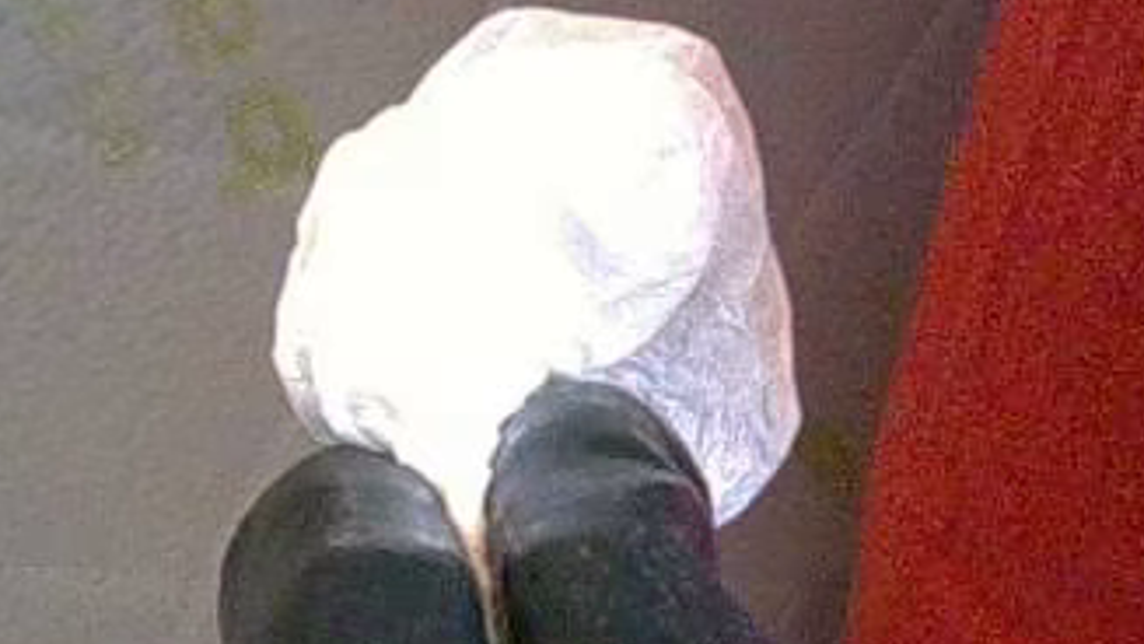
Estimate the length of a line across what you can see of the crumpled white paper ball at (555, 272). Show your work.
Real size ≈ 3.8 cm
Edges: (278, 300), (776, 250)
Size in the image = √((776 - 278)² + (300 - 250)²) = 501 px
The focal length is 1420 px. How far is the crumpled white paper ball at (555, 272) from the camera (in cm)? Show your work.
Distance = focal length · real size / size in the image = 1420 · 3.8 / 501 = 10.8 cm
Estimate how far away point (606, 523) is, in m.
0.078
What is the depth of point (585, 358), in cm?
9.7
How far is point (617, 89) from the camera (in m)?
0.100
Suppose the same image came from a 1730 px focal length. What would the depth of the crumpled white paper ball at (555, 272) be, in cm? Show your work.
Distance = focal length · real size / size in the image = 1730 · 3.8 / 501 = 13.1 cm
